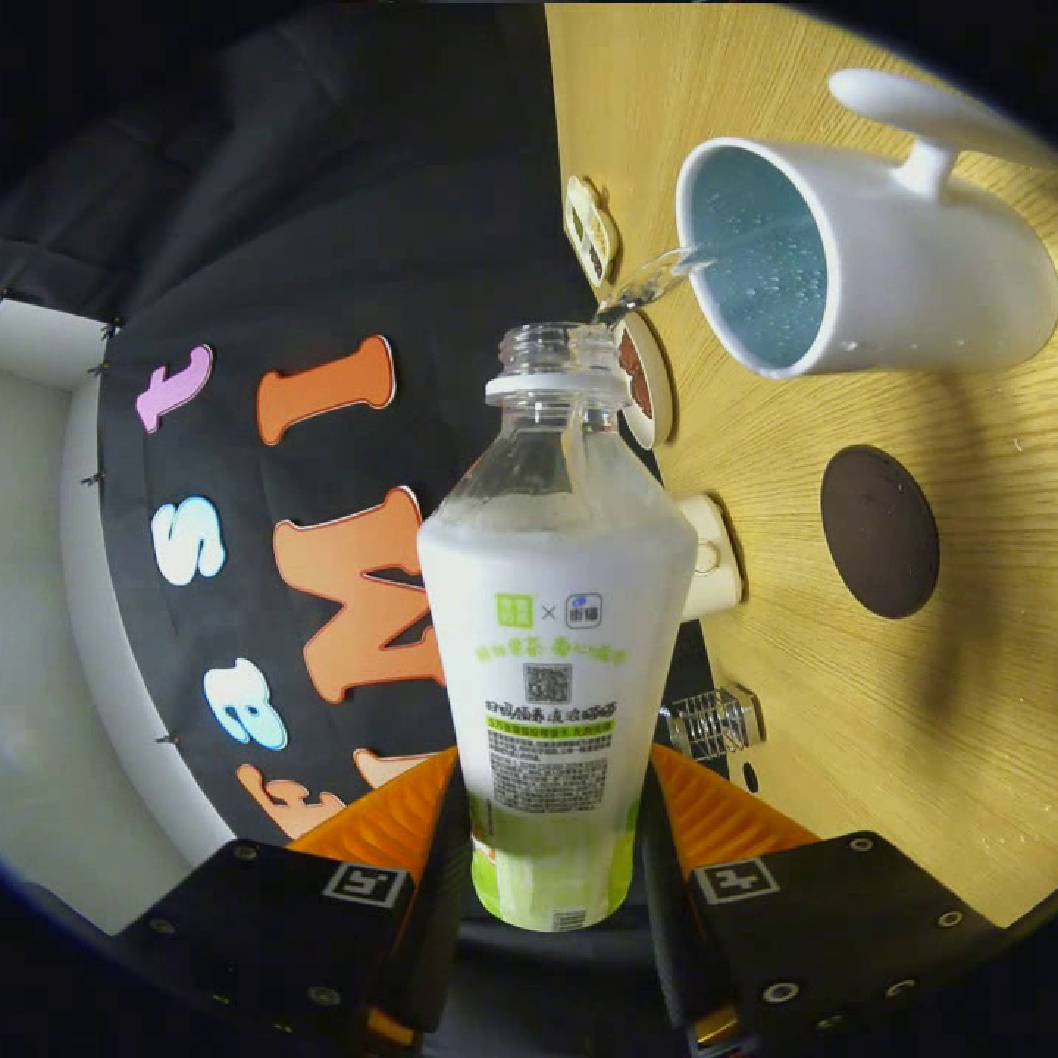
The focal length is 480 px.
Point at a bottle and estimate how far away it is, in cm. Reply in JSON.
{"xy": [559, 541], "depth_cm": 8.0}
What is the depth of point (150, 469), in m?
0.792
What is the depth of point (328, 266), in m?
0.734
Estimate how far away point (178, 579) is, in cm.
79.0
